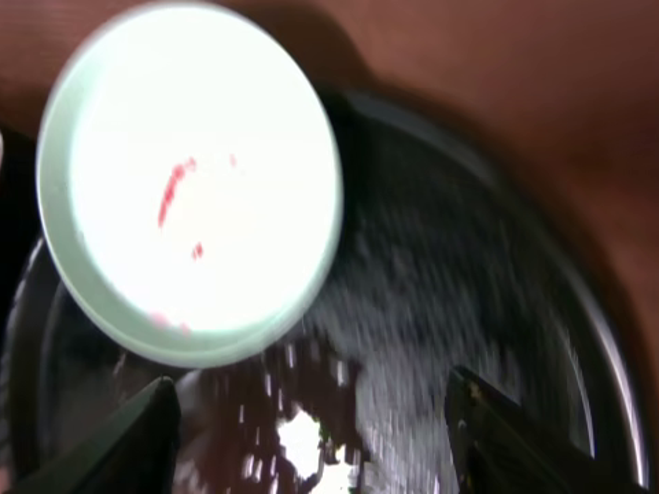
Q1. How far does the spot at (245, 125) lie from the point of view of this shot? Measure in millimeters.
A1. 227 millimeters.

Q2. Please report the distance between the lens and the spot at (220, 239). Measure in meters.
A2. 0.243 meters.

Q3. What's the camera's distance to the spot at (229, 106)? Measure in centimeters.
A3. 22.6 centimeters.

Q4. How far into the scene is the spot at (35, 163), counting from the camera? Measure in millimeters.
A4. 281 millimeters.

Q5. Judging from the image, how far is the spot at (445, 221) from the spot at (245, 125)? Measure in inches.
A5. 4.4 inches.

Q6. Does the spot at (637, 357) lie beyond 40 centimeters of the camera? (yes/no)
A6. No.

